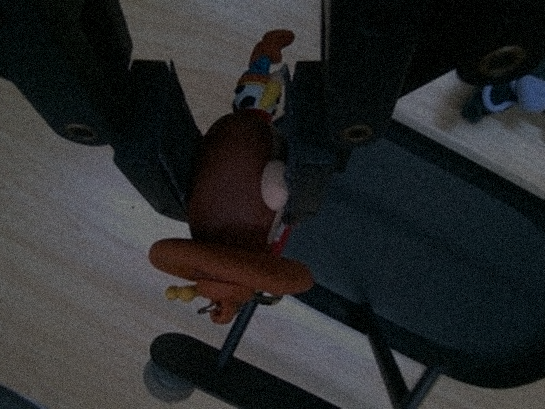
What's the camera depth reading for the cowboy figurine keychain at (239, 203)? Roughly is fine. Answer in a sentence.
The cowboy figurine keychain at (239, 203) appears at a camera distance of 3 inches.
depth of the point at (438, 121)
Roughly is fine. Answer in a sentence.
The point at (438, 121) lies at roughly 12 inches from the camera.
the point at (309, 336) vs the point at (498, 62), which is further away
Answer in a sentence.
Seen from the camera, of the point at (309, 336) and the point at (498, 62) the further one is the point at (309, 336).
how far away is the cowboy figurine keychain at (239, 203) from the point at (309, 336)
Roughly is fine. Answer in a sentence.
The vector from the point at (309, 336) to the cowboy figurine keychain at (239, 203) has a length of 11 inches.
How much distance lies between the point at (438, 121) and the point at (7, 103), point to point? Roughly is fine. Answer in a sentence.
Measured point to point, the point at (438, 121) and the point at (7, 103) are 14 inches apart.
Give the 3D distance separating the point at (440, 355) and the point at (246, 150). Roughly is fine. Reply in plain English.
Straight-line distance, the point at (440, 355) to the point at (246, 150): 12 inches.
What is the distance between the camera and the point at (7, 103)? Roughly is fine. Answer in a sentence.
The photo places the point at (7, 103) at a depth of 12 inches.
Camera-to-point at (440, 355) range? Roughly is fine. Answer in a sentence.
The point at (440, 355) sits 12 inches from the camera.
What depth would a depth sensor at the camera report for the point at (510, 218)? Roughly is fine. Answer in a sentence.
The point at (510, 218) lies at roughly 12 inches from the camera.
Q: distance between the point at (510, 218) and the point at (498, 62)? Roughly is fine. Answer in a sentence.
Taking depth into account, the point at (510, 218) and the point at (498, 62) are 12 inches apart.
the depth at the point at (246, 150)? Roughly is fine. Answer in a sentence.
The distance from the camera to the point at (246, 150) is 3 inches.
